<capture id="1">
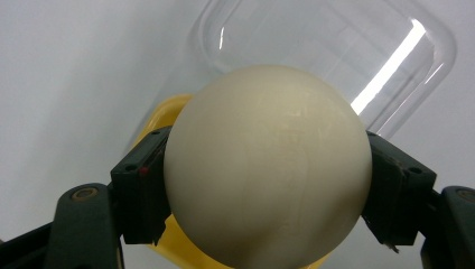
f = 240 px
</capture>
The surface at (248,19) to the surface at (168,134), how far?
3.9 inches

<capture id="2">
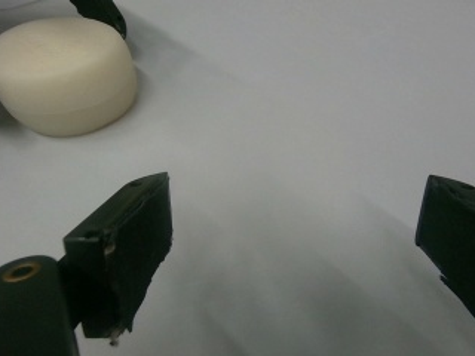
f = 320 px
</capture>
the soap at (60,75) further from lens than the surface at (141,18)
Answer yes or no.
no

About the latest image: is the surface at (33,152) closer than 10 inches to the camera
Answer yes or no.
yes

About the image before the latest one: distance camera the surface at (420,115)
6.2 inches

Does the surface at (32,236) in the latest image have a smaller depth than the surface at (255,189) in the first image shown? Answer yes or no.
no

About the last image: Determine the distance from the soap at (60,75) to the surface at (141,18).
5.4 inches

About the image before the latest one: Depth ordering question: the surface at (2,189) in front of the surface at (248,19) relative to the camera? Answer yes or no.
no

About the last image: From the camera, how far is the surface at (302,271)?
4.8 inches

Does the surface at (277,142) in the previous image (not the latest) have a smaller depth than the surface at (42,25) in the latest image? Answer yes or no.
yes

